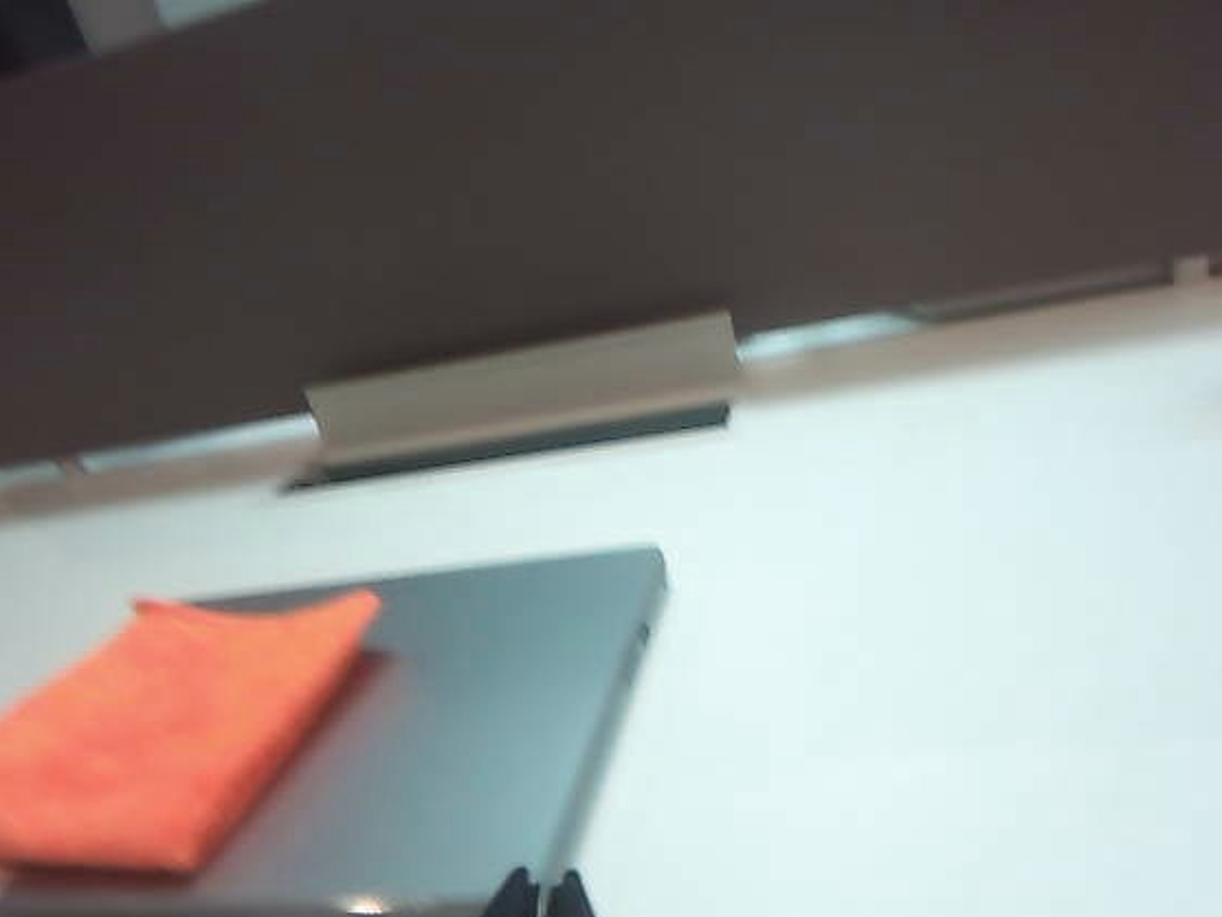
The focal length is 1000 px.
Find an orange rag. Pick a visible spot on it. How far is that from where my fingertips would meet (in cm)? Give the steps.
Where the fingertips would meet: pixel (547, 913), depth ≈ 9.6 cm
Orange rag: pixel (128, 764), depth ≈ 41.3 cm
Ahead = object depth − fingertip depth = 41.3 − 9.6 = 31.7 cm
Right of the fingertips ≈ -20.2 cm
Down from the fingertips ≈ 6.1 cm
Total distance = √(ahead² + right² + down²) = √(31.7² + (-20.2)² + 6.1²) = 38.1 cm
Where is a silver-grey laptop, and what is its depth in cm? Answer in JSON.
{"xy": [445, 770], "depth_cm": 38.4}
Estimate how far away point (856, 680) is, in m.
0.402
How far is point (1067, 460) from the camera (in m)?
0.522
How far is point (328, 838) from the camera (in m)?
0.366
